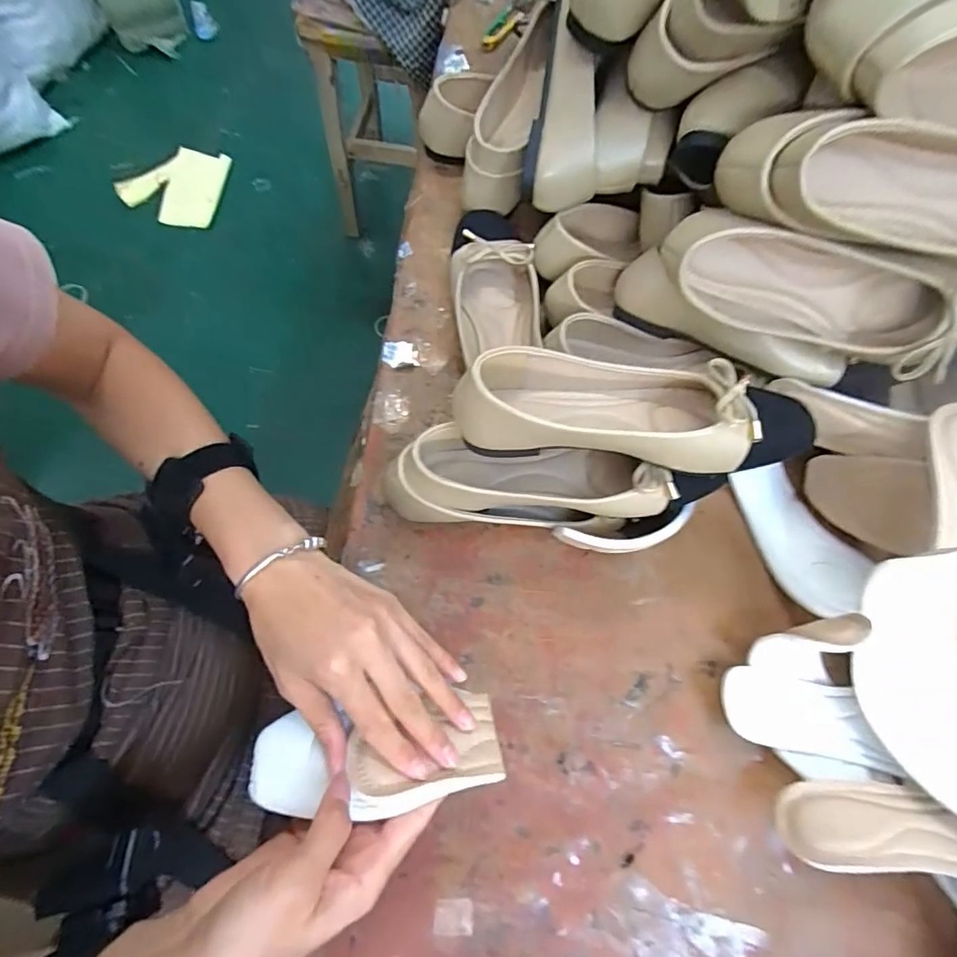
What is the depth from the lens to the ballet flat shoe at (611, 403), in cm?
38.0
